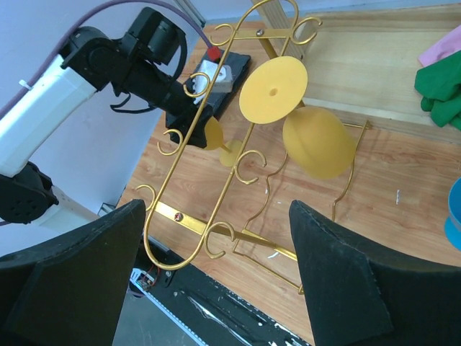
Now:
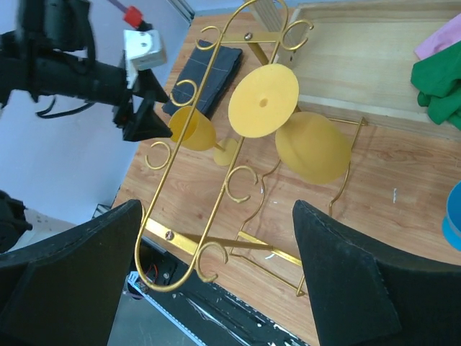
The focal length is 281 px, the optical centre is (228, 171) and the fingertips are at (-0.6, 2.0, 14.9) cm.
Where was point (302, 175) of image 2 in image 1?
[307, 169]
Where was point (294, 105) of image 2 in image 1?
[302, 94]
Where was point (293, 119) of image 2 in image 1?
[300, 111]
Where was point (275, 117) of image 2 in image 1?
[284, 105]
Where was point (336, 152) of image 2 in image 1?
[341, 146]
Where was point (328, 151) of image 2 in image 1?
[334, 144]
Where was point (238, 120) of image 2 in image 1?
[249, 108]
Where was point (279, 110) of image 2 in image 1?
[288, 98]
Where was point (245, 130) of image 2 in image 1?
[255, 116]
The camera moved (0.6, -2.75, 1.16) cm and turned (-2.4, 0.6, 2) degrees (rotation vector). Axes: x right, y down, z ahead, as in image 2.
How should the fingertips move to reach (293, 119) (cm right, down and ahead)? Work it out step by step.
Same point in image 1: (300, 111)
Lens distortion: small
Without the rotation = (300, 111) rotated by (2.4, -0.6, -2) degrees = (295, 96)
Parallax in y = 96 - 119 = -23 px
Pixels from centre = 96 - 171 = -75 px
Depth = (focal length × move down - pixels from centre × move ahead) / parallax = (281 × (-2.75) - (-75) × 1.16) / (-23) = (-772.75 - (-87)) / (-23) = -685.75 / (-23) = 29.8 cm
Right of the camera = (x - centre x) × depth / focal length = (293 - 228) × 29.8 / 281 = 6.9 cm
Down from the camera = (y - centre y) × depth / focal length = (119 - 171) × 29.8 / 281 = -5.5 cm
Offset = (right, down, depth) - fingertips = (6.9, -5.5, 29.8) - (-0.6, 2.0, 14.9) = (7.5, -7.5, 14.9) cm
Between the fingers? no
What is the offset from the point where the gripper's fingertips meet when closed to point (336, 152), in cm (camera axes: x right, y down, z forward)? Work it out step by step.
Same point in image 1: (341, 146)
Lens distortion: small
Without the rotation = (341, 146) rotated by (2.4, -0.6, -2) degrees = (337, 130)
Parallax in y = 130 - 152 = -22 px
Pixels from centre = 130 - 171 = -41 px
Depth = (focal length × move down - pixels from centre × move ahead) / parallax = (281 × (-2.75) - (-41) × 1.16) / (-22) = (-772.75 - (-47.56)) / (-22) = -725.19 / (-22) = 33.0 cm
Right of the camera = (x - centre x) × depth / focal length = (336 - 228) × 33.0 / 281 = 12.7 cm
Down from the camera = (y - centre y) × depth / focal length = (152 - 171) × 33.0 / 281 = -2.2 cm
Offset = (right, down, depth) - fingertips = (12.7, -2.2, 33.0) - (-0.6, 2.0, 14.9) = (13.3, -4.2, 18.1) cm
Between the fingers? no
